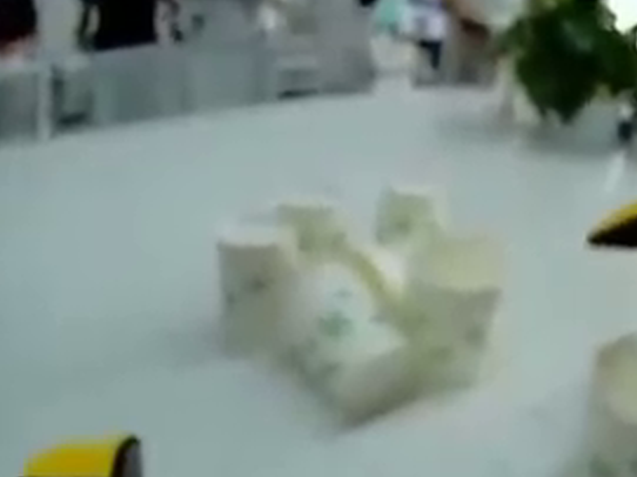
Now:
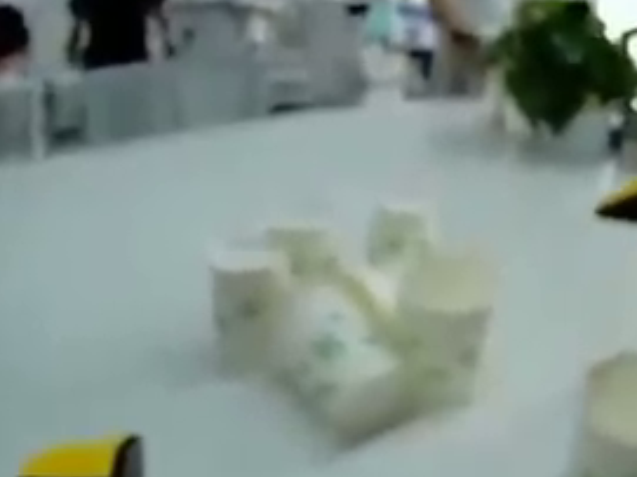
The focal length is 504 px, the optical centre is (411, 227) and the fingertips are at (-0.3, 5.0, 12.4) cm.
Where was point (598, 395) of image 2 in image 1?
[606, 378]
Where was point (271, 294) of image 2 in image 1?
[278, 271]
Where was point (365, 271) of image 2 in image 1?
[373, 249]
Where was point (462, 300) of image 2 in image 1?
[471, 279]
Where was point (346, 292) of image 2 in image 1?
[354, 269]
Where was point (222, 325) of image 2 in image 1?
[229, 300]
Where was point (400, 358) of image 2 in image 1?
[407, 336]
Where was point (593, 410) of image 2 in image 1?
[601, 391]
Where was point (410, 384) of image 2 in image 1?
[415, 363]
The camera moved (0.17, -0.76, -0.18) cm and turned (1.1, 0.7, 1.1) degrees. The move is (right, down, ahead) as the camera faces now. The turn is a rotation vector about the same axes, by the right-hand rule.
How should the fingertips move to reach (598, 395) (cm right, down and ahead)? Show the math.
In image 1: (606, 378)
Lens distortion: too large to triangulate
Depth by eye: about 22.3 cm
Right of the camera: about 9.1 cm
Down from the camera: about 8.2 cm
Offset = (right, down, depth) - fingertips = (9.1, 8.2, 22.3) - (-0.3, 5.0, 12.4) = (9.4, 3.2, 9.9) cm
If I closed now, would that point be between the fingertips? no
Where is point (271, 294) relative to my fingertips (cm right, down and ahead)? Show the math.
In image 1: (278, 271)
Lens distortion: too large to triangulate
Depth by eye: about 32.6 cm
Right of the camera: about -9.4 cm
Down from the camera: about 4.5 cm
Offset = (right, down, depth) - fingertips = (-9.4, 4.5, 32.6) - (-0.3, 5.0, 12.4) = (-9.1, -0.5, 20.2) cm
If I closed now, would that point be between the fingertips? no
